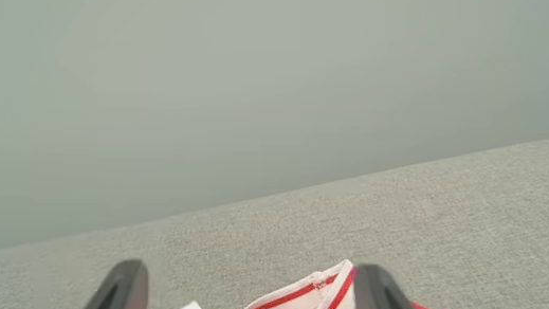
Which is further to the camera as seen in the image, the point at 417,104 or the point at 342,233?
the point at 417,104

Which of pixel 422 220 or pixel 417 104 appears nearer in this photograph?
pixel 422 220

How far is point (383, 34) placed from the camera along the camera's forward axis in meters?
0.586

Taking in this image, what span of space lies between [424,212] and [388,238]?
0.041 metres

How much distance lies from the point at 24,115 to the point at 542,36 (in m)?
0.583

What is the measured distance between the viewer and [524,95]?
629 mm

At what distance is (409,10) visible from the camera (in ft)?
1.898

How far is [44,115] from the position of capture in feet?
1.953

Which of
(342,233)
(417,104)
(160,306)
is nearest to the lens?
(160,306)

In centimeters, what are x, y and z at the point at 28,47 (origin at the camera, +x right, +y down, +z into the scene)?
(-26.8, -11.7, 56.3)

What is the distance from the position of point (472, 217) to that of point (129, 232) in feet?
0.839

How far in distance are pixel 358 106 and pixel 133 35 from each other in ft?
0.858

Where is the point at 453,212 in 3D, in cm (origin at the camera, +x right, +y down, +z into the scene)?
(11.9, 3.9, 35.5)

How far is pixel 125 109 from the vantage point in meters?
0.599

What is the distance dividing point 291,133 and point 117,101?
0.670 feet

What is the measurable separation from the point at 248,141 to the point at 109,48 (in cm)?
18.7

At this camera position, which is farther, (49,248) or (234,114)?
(234,114)

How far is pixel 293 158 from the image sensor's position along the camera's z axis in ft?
2.093

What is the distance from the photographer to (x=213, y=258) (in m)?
0.346

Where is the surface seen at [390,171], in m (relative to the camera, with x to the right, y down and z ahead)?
(0.097, 0.016, 0.445)

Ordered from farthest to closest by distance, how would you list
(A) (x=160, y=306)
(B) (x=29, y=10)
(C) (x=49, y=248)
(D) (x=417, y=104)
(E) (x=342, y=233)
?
(D) (x=417, y=104) → (B) (x=29, y=10) → (C) (x=49, y=248) → (E) (x=342, y=233) → (A) (x=160, y=306)

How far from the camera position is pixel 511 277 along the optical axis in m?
0.284

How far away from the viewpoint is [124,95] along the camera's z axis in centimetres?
59.2
